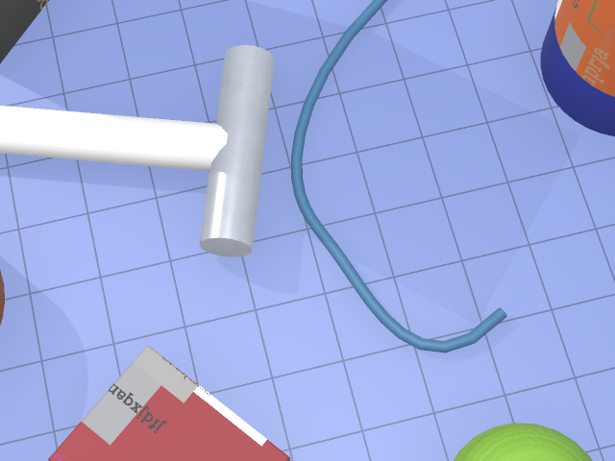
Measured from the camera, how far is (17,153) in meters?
0.616

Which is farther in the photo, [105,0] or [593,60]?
[105,0]

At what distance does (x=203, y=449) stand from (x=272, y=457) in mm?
32

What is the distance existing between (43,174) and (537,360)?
27.4 cm

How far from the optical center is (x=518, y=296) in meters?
0.601

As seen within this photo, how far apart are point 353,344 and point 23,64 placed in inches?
9.44

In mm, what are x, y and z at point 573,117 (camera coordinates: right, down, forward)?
(144, -61, 636)

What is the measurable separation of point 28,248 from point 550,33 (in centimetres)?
29.7

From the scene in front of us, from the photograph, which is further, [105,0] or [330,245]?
[105,0]

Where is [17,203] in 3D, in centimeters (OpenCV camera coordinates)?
(-15.2, -1.4, 61.8)

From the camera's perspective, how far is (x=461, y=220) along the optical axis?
2.020 feet

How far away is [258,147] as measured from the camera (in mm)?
608

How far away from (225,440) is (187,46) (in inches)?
9.00

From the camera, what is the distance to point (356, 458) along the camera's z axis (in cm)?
57.0

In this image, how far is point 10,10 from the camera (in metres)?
0.629

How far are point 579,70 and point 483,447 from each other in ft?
0.669

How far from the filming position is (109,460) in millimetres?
541

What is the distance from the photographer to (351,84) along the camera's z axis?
0.645 metres

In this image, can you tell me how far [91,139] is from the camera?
60.6cm

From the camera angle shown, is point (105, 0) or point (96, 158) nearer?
point (96, 158)

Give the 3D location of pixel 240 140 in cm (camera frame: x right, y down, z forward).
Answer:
(-3.4, -4.6, 60.3)
